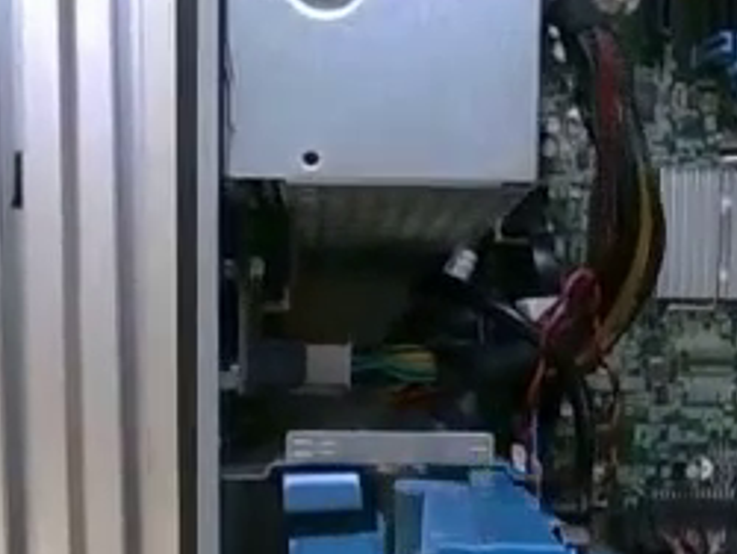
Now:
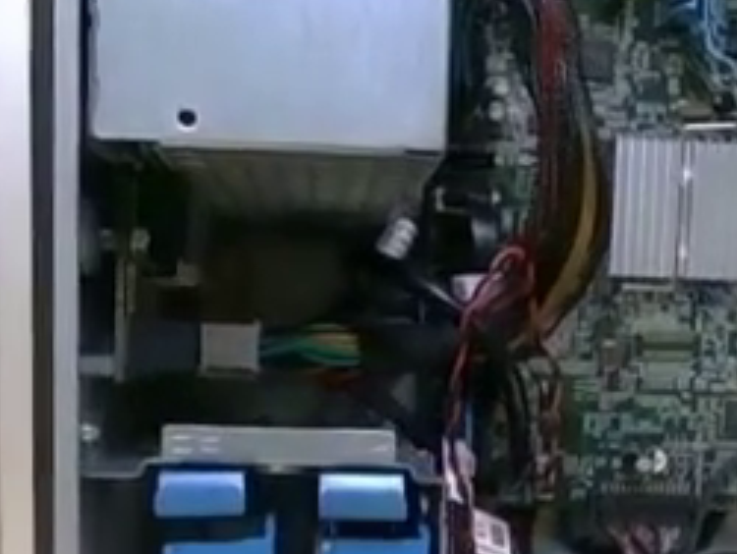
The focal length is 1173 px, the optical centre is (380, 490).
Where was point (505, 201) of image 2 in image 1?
[558, 231]
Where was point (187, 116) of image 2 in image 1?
[311, 157]
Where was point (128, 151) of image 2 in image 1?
[253, 189]
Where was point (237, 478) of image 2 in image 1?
[353, 478]
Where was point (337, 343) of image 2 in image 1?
[416, 361]
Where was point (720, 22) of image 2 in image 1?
out of view
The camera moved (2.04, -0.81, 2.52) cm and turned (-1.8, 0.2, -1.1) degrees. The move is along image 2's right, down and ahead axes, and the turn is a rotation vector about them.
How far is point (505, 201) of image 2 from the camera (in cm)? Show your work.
Match in image 1: (558, 231)
Lens distortion: small
Corrected for the turn = (558, 231) rotated by (1.8, -0.2, 1.1) degrees = (560, 196)
Parallax in x = 560 - 505 = 55 px
Pixels from centre = 560 - 380 = 180 px
Depth = (focal length * move right - pixels from centre * move ahead) / parallax = (1173 * 2.04 - 180 * 2.52) / 55 = (2392.92 - 453.6) / 55 = 1939.32 / 55 = 35.3 cm
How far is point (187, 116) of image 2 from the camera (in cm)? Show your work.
Match in image 1: (311, 157)
Lens distortion: small
Corrected for the turn = (311, 157) rotated by (1.8, -0.2, 1.1) degrees = (313, 115)
Parallax in x = 313 - 187 = 126 px
Pixels from centre = 313 - 380 = -67 px
Depth = (focal length * move right - pixels from centre * move ahead) / parallax = (1173 * 2.04 - (-67) * 2.52) / 126 = (2392.92 - (-168.84)) / 126 = 2561.76 / 126 = 20.3 cm
